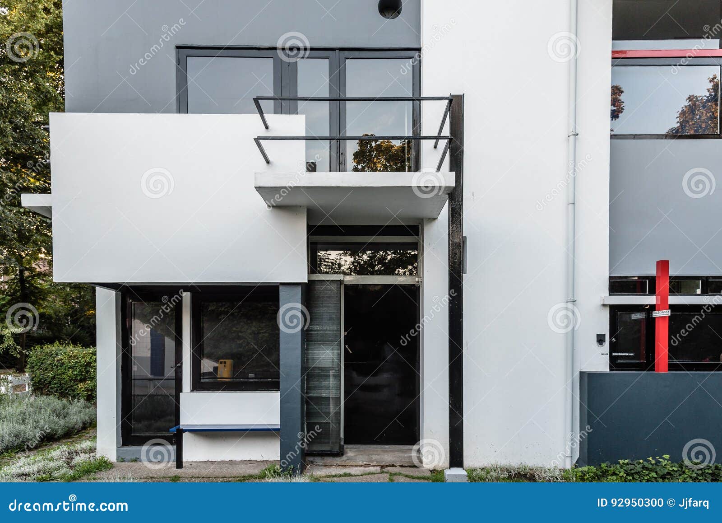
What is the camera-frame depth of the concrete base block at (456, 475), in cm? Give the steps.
Edge pixels: (443, 474), (467, 474)
True size across the line of sight ~ 25.6 cm
Size in the image = 467 - 443 = 24 px
Focal length ~ 430 px
Distance = focal length * true size / size in the image = 430 * 25.6 / 24 = 458.7 cm
